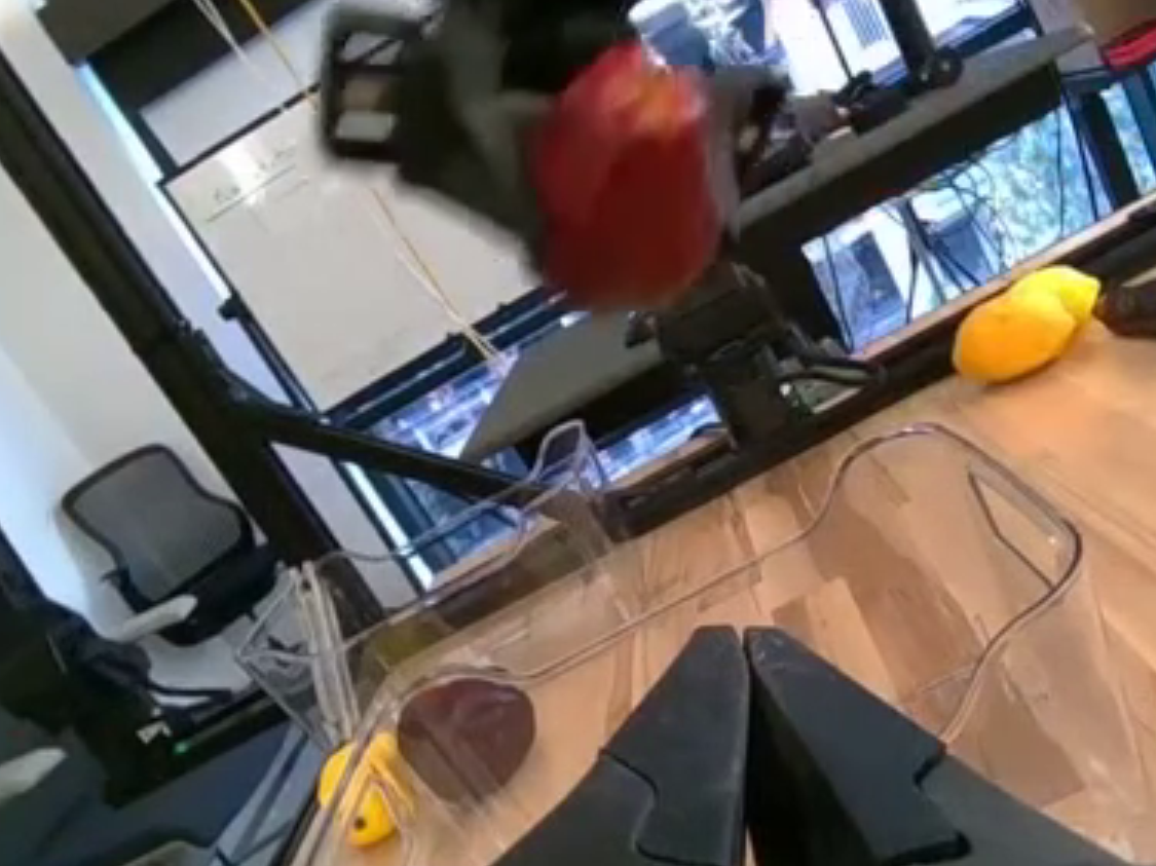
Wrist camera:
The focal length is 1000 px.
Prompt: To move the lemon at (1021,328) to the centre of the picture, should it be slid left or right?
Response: left

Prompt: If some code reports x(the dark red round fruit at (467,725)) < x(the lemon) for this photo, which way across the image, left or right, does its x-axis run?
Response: right

